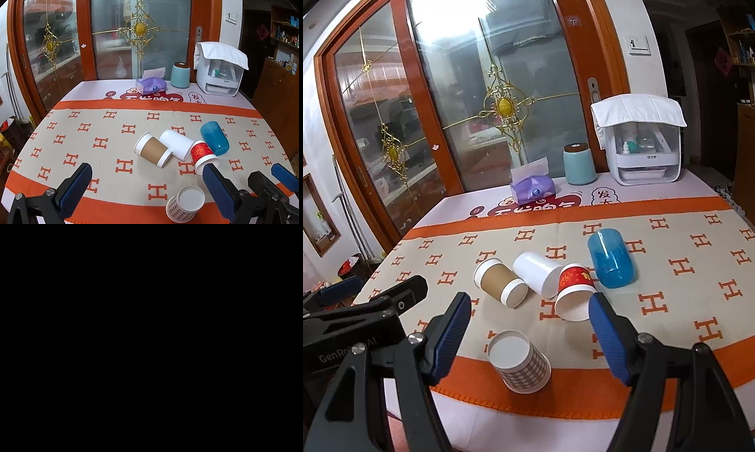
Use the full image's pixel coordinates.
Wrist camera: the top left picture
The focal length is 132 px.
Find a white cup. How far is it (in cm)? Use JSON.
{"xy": [176, 144], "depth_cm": 34.3}
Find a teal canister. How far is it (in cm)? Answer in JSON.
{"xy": [180, 74], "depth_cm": 65.5}
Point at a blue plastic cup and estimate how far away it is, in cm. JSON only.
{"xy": [214, 137], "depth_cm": 35.8}
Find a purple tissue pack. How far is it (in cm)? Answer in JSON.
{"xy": [151, 86], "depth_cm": 62.3}
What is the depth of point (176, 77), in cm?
67.6
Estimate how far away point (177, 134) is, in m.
0.361
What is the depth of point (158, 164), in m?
0.321
